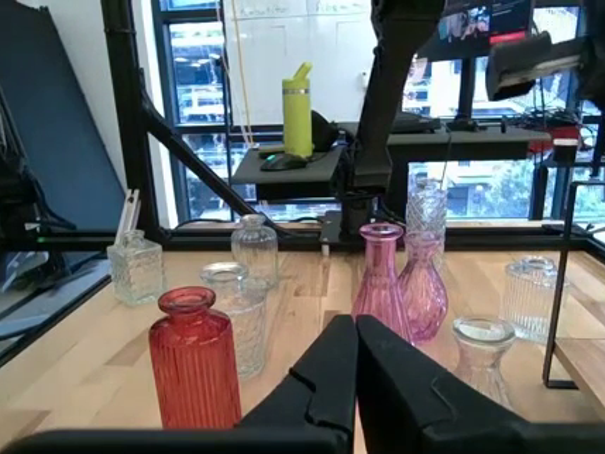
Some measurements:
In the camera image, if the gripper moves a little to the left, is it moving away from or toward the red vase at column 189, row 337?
Toward
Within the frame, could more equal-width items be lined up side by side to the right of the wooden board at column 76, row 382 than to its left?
Yes
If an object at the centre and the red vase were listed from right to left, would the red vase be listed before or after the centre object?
After
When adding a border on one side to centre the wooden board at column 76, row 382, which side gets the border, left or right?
Left
